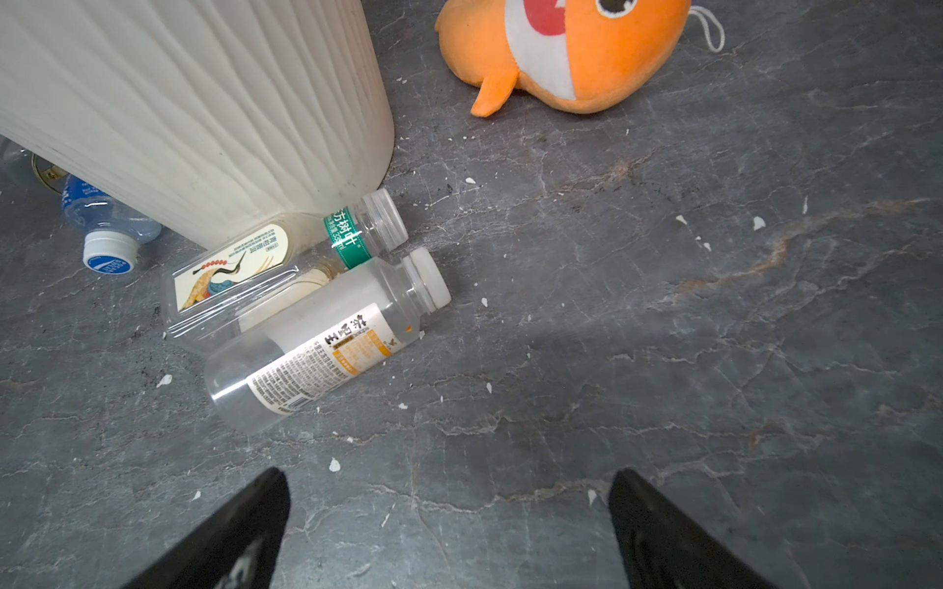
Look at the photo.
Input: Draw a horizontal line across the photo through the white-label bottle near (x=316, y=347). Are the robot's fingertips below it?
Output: Yes.
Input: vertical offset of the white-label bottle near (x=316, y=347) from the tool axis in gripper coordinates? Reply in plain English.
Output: In the gripper's frame, the vertical correction needed to align with the white-label bottle near (x=316, y=347) is 23 millimetres down.
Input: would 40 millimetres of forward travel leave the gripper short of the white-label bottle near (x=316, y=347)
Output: yes
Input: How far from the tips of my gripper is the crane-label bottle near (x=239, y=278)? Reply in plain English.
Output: Distance from the claw tips to the crane-label bottle near (x=239, y=278) is estimated at 184 millimetres.
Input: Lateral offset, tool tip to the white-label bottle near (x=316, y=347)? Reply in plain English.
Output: In the left-right direction, the white-label bottle near (x=316, y=347) is displaced from the claw by 74 millimetres left.
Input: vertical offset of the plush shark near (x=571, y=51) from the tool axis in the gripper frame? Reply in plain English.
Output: In the eye-in-hand camera, the up/down gap between the gripper's aim and the plush shark near (x=571, y=51) is 124 millimetres up.
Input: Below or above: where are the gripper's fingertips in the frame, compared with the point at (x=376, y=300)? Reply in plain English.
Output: The gripper's fingertips appear below the point at (x=376, y=300) in the frame.
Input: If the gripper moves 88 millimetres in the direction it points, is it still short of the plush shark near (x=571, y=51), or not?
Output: yes
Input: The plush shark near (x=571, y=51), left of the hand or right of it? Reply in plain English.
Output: Relative to my fingers, the plush shark near (x=571, y=51) is on my right.
